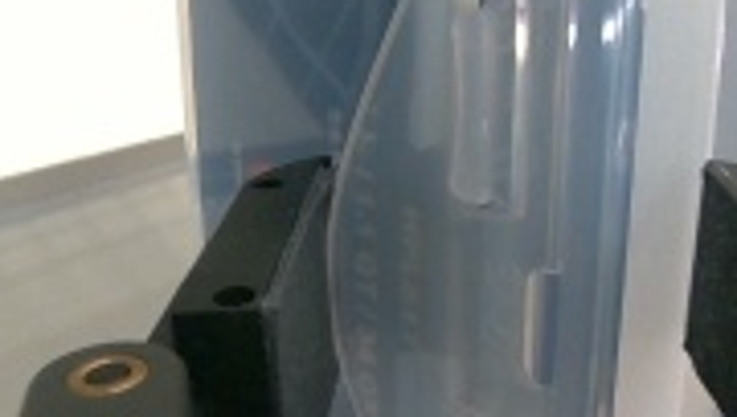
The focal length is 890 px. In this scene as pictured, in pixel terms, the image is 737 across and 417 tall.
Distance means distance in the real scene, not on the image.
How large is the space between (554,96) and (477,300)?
0.029 m

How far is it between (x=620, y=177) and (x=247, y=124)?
0.219 ft

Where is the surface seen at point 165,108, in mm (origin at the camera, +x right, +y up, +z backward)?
(-122, 61, -562)

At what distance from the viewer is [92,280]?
435mm

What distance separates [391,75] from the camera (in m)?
0.115

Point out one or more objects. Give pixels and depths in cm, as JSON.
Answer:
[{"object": "container", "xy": [616, 71], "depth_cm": 9.9}]

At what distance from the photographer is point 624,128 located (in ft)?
0.330

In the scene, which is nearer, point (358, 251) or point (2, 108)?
point (358, 251)

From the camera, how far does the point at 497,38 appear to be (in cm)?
10.3

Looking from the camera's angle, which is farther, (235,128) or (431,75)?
(235,128)

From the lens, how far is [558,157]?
0.102m

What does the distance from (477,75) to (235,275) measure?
0.126ft

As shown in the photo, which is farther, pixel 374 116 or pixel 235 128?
pixel 235 128

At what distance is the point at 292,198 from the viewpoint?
0.104 metres

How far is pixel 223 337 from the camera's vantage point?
3.22 inches

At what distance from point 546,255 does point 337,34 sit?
4.5cm

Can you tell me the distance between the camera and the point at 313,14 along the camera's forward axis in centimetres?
13.0

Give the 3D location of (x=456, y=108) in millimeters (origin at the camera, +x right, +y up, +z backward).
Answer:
(11, 12, -109)
